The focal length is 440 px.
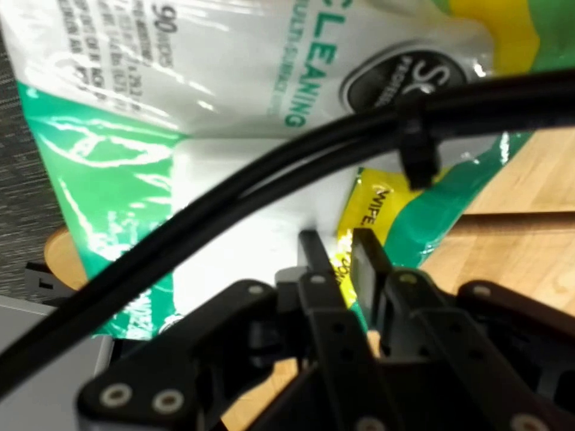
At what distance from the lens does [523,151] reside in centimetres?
19.6

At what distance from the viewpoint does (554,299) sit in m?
0.304

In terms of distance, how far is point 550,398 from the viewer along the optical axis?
111 mm

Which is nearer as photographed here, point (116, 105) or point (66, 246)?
point (116, 105)

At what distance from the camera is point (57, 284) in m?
2.054

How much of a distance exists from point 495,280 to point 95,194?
24.3 cm

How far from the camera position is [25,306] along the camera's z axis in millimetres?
2021

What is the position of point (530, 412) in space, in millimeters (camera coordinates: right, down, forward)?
(40, 33, 76)

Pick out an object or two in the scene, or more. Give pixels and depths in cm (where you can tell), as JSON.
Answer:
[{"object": "black cable", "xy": [538, 99]}, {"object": "white lid", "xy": [238, 257], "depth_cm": 18.1}]

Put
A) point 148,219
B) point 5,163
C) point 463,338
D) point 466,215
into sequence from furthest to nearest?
point 5,163, point 466,215, point 148,219, point 463,338

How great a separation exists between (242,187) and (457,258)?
174 millimetres

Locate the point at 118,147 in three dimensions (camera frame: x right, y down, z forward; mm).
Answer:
(-56, -23, 143)

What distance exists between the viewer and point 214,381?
100 mm

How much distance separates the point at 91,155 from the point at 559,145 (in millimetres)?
188

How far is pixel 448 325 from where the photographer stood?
0.339ft

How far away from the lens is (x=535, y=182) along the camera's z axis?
0.693ft

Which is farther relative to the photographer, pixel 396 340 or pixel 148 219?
pixel 148 219

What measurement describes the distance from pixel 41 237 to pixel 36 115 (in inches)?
76.50
